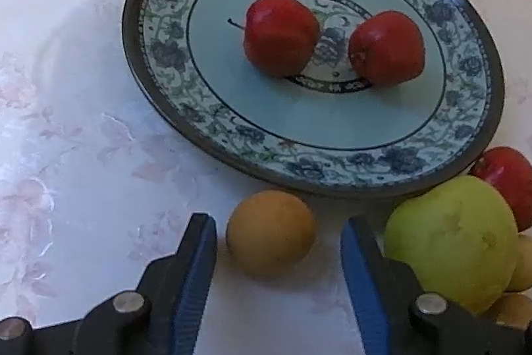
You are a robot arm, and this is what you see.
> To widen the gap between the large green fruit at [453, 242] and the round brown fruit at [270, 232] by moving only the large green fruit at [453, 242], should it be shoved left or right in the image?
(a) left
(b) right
(b)
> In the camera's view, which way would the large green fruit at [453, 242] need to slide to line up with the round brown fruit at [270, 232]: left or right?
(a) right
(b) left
(b)
